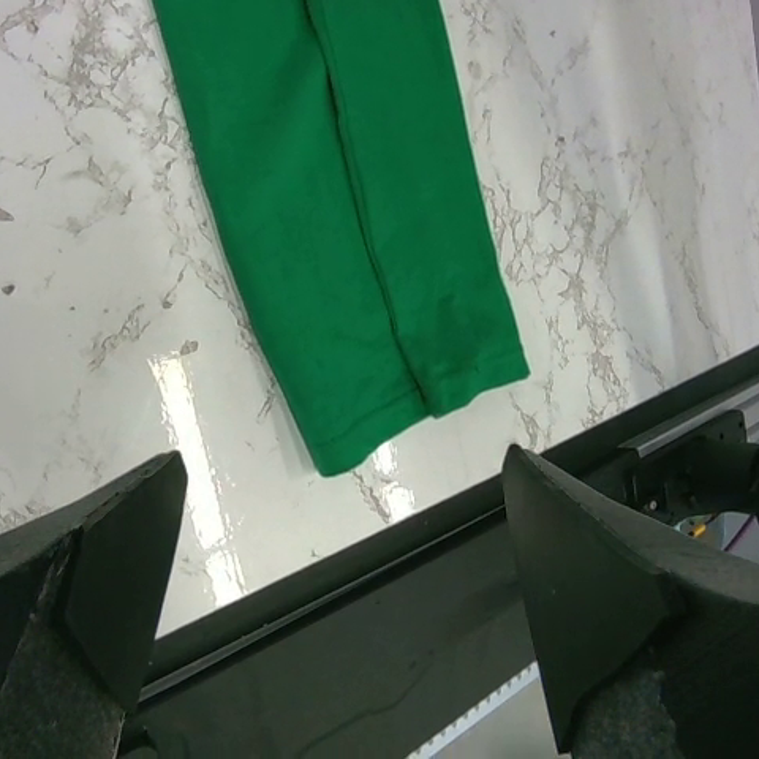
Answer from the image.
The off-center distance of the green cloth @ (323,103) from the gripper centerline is 1.1 centimetres to the left.
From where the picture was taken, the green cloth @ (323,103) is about 35.0 centimetres away.
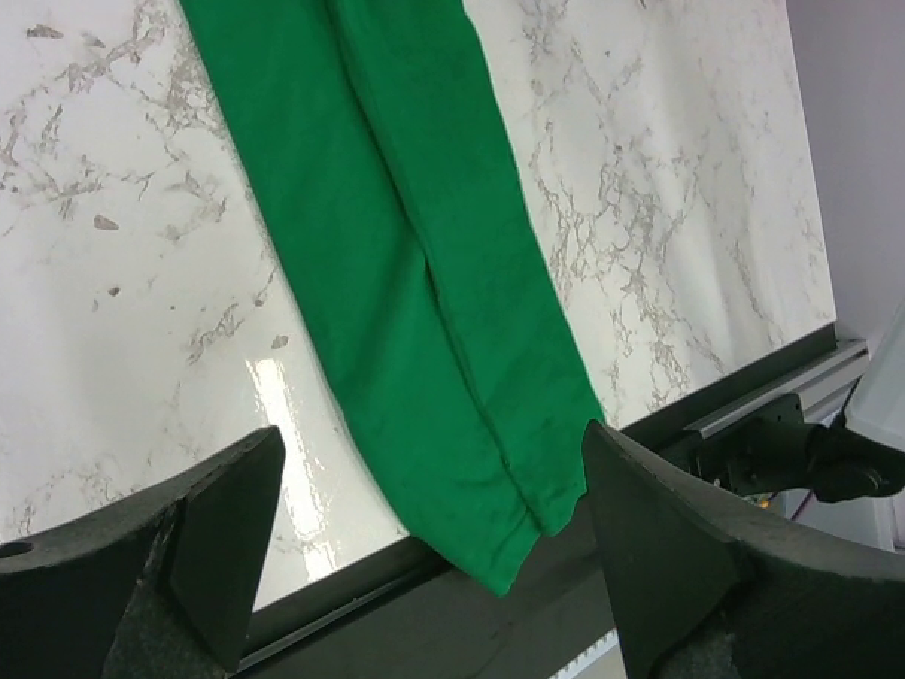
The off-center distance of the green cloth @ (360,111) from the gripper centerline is 4.4 centimetres to the left.
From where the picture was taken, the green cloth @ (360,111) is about 35.3 centimetres away.
